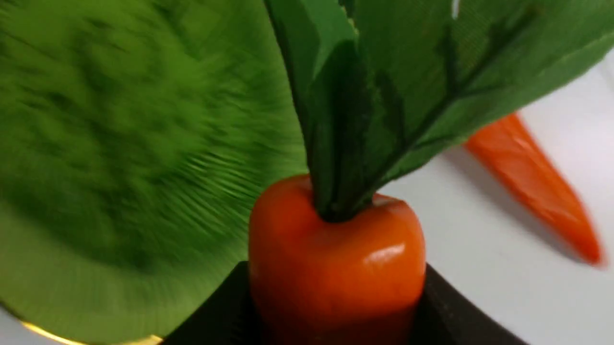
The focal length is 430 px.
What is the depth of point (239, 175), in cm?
24.8
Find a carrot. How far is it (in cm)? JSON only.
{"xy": [337, 272], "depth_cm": 7.7}
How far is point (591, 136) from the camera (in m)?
0.250
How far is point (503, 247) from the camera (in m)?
0.257
